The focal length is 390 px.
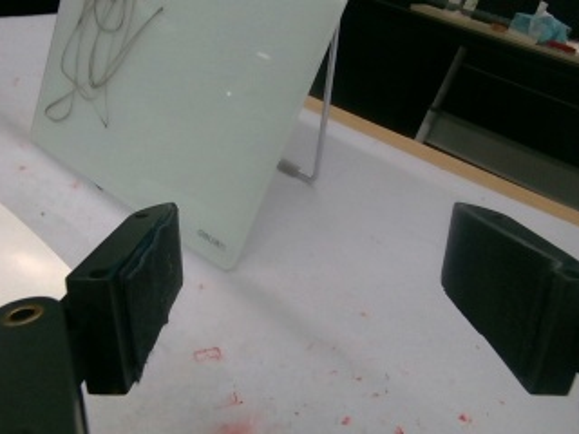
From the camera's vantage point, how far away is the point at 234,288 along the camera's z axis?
24.2 cm

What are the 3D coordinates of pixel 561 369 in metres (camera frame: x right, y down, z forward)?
(0.050, 0.028, 0.074)

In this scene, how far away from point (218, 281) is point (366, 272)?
10.7 centimetres

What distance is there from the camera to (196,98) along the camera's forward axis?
9.67 inches

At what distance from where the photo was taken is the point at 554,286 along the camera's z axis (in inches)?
2.76

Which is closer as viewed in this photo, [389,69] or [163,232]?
[163,232]

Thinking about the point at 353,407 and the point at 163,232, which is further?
the point at 353,407

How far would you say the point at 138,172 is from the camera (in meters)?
0.271

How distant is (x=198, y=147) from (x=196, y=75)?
0.045m

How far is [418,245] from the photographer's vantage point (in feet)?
1.068

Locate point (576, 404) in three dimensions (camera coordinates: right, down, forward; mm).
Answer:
(169, 111, 234)

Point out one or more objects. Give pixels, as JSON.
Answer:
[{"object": "wire stand", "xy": [321, 136]}]

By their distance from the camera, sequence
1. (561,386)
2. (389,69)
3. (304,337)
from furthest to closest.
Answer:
(389,69) → (304,337) → (561,386)

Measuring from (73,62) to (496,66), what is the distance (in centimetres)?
163.3

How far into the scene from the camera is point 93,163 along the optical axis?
0.945 feet

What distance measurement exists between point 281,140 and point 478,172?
0.376 meters

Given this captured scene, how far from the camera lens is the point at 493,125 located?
1.636 m

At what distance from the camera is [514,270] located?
79 millimetres
